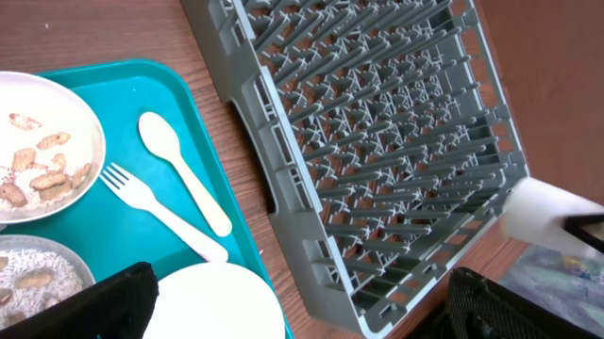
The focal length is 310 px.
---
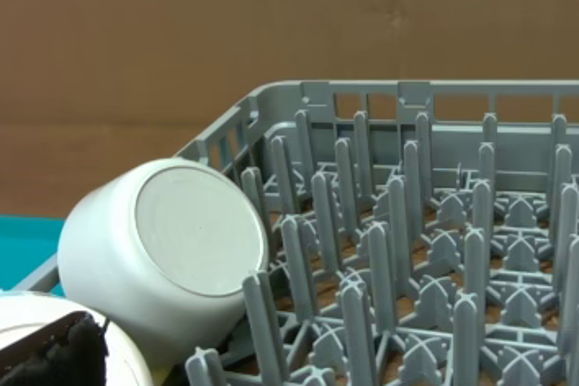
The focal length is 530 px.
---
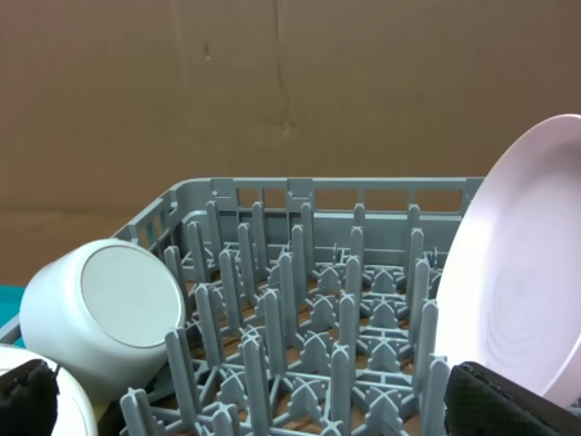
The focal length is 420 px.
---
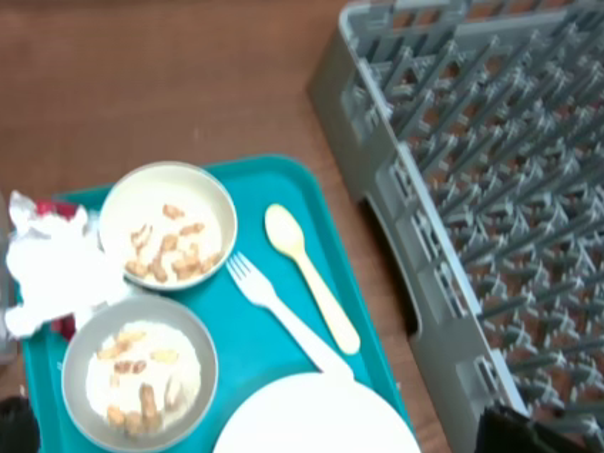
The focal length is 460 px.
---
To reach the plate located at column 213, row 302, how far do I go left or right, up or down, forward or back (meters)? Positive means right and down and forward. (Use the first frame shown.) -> -0.100, 0.210, 0.171
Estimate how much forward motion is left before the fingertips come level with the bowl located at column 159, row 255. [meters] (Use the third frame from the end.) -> 0.146
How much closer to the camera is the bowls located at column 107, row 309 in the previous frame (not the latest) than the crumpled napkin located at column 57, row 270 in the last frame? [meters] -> 0.098
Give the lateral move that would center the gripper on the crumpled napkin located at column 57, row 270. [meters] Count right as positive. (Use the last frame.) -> -0.160
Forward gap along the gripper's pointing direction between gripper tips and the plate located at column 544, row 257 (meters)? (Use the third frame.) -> 0.145
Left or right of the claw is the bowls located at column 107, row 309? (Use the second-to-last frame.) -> left
